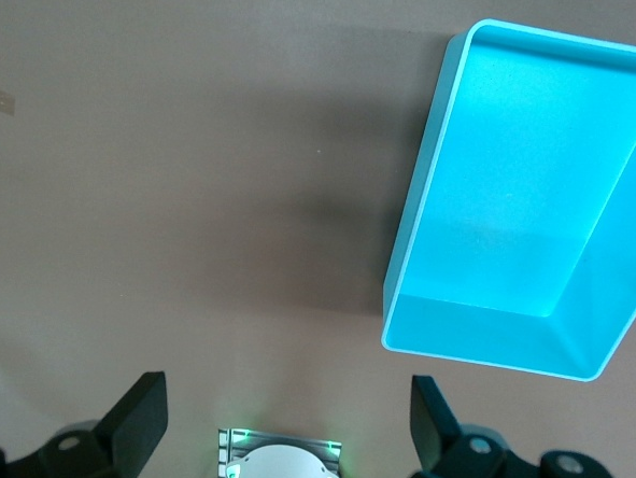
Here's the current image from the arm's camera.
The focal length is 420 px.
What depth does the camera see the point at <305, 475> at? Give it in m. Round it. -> Around 0.63 m
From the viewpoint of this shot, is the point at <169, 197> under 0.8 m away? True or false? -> True
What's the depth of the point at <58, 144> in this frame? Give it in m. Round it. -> Around 0.47 m
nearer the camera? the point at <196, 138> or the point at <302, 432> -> The point at <196, 138>
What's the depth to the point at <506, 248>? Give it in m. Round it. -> Around 0.49 m
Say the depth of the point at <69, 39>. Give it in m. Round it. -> Around 0.42 m
